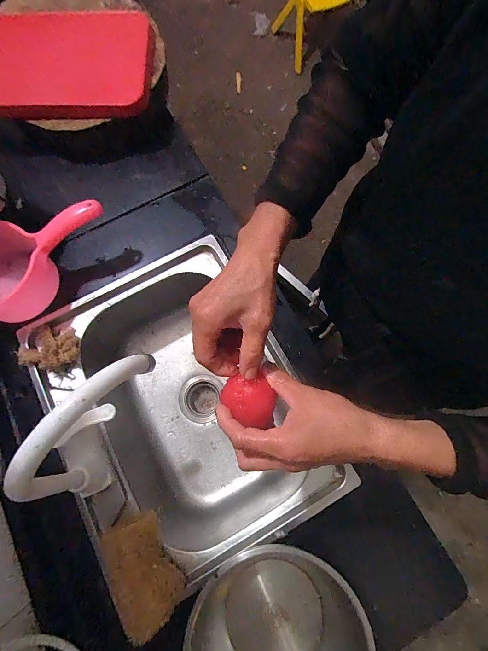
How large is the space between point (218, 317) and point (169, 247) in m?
0.396

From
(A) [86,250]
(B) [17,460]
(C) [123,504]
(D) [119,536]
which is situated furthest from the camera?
(A) [86,250]

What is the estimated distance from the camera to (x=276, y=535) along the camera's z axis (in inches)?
18.41

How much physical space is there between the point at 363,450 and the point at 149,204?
1.978 feet

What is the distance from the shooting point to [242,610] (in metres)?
0.446

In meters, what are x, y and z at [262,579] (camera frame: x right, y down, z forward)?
(0.028, 0.388, 0.467)

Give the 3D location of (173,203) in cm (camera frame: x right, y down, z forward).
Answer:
(-14.6, -25.4, 63.9)

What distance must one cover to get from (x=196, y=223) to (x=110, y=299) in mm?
229

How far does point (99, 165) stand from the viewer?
668 mm

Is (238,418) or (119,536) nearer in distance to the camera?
(238,418)

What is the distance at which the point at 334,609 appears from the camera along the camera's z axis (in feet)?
1.519

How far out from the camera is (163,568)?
0.439m

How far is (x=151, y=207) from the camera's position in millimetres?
633

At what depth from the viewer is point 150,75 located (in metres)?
0.612

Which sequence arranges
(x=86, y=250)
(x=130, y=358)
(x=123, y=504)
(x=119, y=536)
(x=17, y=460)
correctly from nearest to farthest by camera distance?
(x=17, y=460), (x=130, y=358), (x=119, y=536), (x=123, y=504), (x=86, y=250)

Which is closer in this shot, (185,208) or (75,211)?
(75,211)

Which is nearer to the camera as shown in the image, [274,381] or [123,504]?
[274,381]

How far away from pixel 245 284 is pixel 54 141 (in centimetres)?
61.0

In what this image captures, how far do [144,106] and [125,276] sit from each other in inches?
13.83

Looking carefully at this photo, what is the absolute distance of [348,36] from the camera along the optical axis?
26.3cm

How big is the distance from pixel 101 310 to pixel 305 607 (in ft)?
1.960

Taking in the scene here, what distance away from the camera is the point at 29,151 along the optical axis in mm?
628

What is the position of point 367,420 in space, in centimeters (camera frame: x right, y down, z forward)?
(10.6, 8.2, 26.4)
